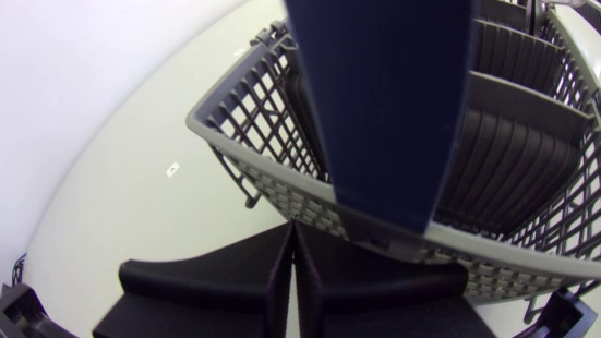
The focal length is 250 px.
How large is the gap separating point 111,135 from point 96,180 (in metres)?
0.11

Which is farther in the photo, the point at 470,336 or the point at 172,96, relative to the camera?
the point at 172,96

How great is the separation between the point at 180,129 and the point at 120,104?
34.2cm

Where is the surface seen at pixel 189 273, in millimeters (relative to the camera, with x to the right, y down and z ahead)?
(-21, 20, 41)

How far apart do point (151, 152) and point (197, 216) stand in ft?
0.51

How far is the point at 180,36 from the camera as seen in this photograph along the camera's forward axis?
515mm

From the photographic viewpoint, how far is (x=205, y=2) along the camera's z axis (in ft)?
1.70

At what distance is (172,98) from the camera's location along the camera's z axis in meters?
0.36

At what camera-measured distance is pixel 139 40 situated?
1.439ft

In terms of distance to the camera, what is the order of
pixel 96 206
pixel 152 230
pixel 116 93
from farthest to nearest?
pixel 116 93, pixel 96 206, pixel 152 230

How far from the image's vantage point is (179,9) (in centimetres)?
47.5

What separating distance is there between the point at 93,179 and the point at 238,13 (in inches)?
20.34

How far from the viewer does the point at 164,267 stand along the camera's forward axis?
4.1 centimetres

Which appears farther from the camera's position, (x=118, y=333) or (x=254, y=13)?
(x=254, y=13)

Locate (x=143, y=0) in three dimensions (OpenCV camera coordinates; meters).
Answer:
(-0.369, -0.396, 0.393)

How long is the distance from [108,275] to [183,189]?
147 mm

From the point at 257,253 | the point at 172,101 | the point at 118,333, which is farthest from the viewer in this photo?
the point at 172,101

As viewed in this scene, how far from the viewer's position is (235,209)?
0.666 ft

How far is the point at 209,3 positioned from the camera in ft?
1.73

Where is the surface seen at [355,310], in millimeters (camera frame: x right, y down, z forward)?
(10, 25, 39)

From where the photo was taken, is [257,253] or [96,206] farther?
[96,206]

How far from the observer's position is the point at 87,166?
1.193 ft
